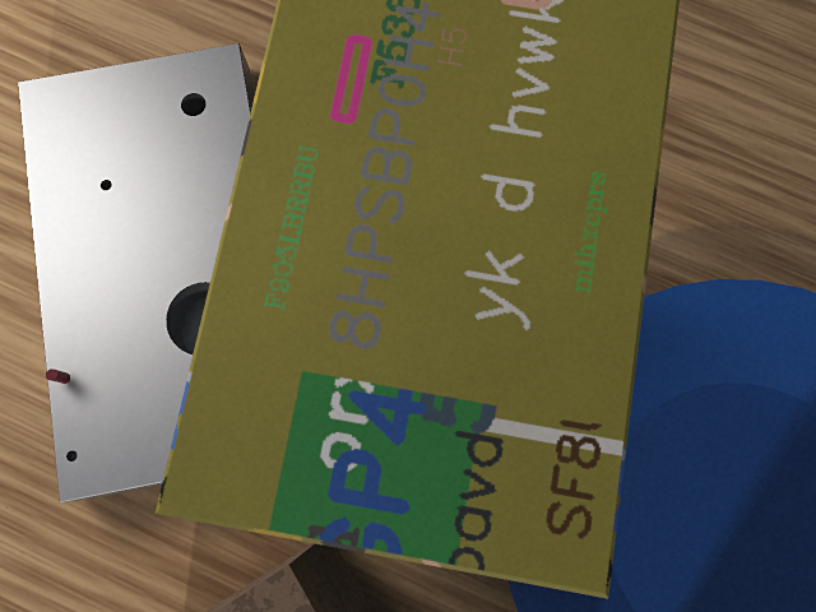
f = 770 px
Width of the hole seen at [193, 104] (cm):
1.2
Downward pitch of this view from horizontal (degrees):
78
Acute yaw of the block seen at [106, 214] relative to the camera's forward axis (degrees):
11
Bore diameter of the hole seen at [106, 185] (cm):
0.6
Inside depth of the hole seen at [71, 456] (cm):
0.6
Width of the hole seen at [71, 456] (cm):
0.5
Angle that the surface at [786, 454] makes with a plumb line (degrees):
90
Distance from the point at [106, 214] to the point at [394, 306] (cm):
28.0
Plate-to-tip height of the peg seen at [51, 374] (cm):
1.3
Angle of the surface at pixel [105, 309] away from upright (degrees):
90
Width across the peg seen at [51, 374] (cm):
0.5
